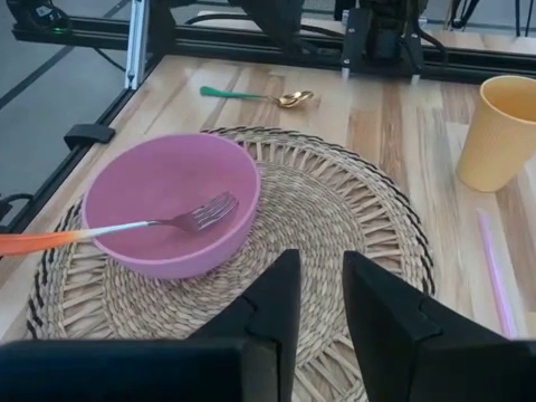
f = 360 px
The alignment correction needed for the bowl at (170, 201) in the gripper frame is 5 in left and 3 in down.
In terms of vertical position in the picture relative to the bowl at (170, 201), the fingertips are further down.
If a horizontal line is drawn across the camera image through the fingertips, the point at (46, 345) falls below it.
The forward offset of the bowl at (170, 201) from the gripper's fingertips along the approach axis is 10 in.
